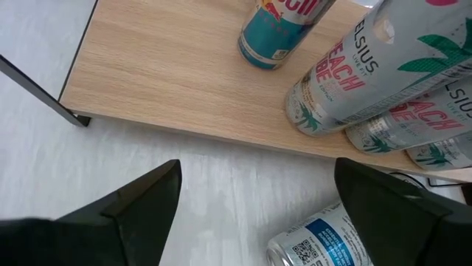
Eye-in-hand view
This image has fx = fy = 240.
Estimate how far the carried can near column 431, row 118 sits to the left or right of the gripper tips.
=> Right by 0.118 meters.
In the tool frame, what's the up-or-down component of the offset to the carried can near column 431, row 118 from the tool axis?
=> Up by 0.010 meters.
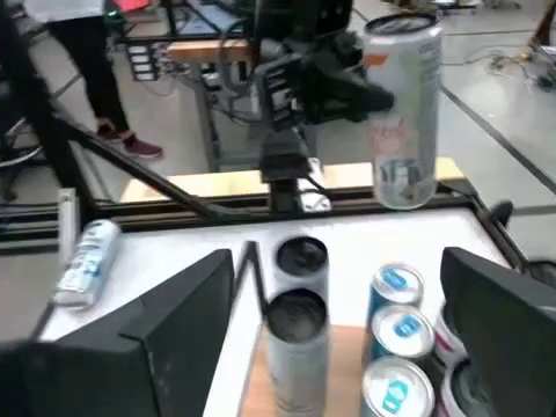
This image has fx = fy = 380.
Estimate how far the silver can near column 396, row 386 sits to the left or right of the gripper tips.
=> Right by 0.059 meters.
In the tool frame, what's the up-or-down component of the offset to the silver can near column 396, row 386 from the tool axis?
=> Down by 0.173 meters.
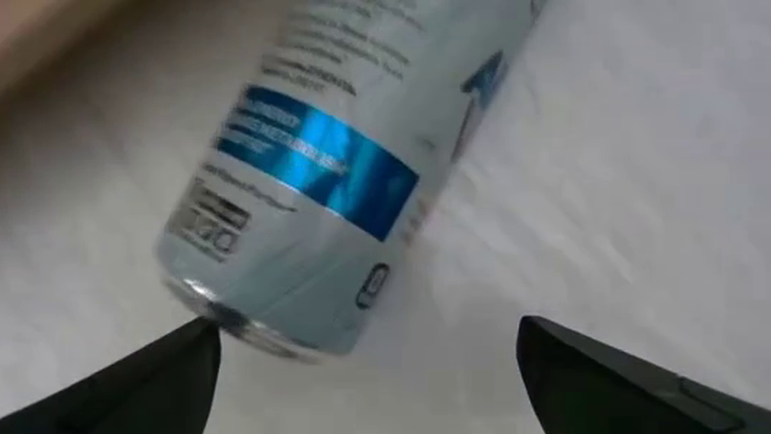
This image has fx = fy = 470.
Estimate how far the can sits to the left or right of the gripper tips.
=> Left by 0.008 meters.
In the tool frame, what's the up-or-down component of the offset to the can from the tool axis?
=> Up by 0.046 meters.
